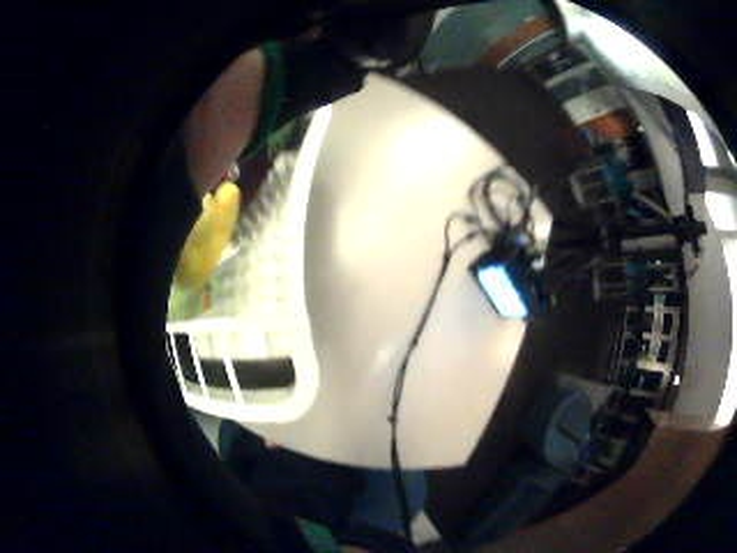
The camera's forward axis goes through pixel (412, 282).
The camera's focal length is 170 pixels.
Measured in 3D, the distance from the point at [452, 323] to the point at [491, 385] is 0.179 m.
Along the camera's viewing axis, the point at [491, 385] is 0.319 m out.
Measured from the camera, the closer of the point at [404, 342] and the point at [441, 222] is the point at [404, 342].
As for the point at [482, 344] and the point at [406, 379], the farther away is the point at [482, 344].
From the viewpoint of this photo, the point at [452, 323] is 0.305 m away.
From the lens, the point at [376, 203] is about 0.282 m away.
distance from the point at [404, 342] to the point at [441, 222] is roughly 0.224 m
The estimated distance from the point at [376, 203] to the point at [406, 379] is 0.301 m.
